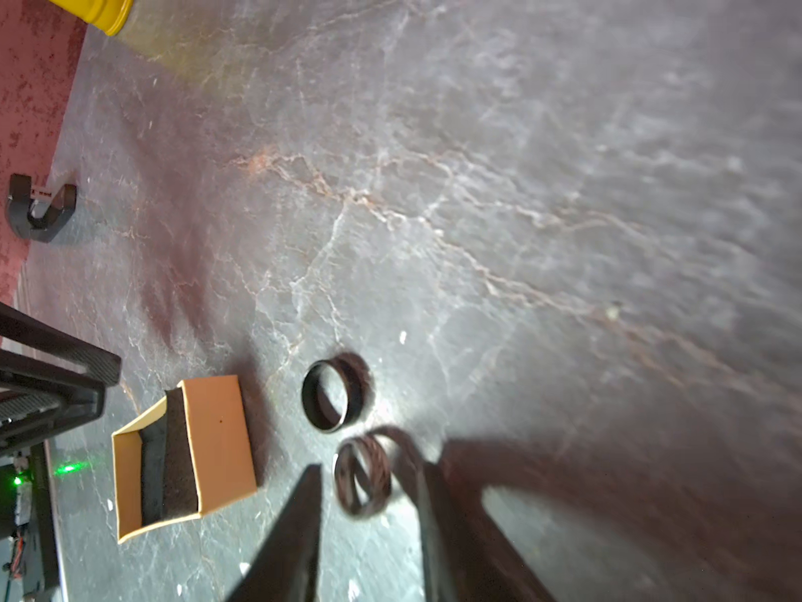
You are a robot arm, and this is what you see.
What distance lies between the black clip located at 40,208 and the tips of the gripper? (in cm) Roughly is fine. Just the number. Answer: 43
